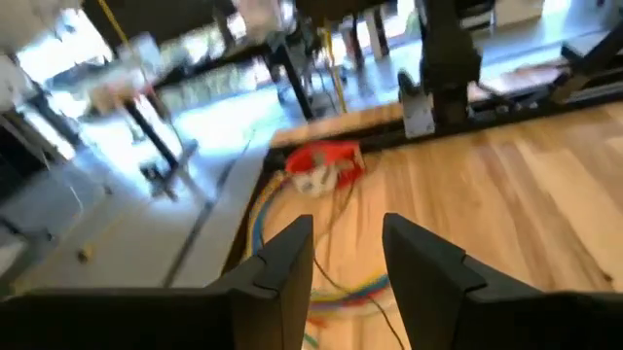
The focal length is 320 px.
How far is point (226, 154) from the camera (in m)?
2.796
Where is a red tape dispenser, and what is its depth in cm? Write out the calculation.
Position in the image: (325, 166)
Edges: (292, 177), (360, 152)
Span in pixels = √((360 − 292)² + (177 − 152)²) = 72 px
Physical span ≈ 12.5 cm
Depth = focal length × physical span ÷ span in pixels = 320 × 12.5 ÷ 72 = 55.6 cm
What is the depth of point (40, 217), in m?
3.104
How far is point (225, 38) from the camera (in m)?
1.951
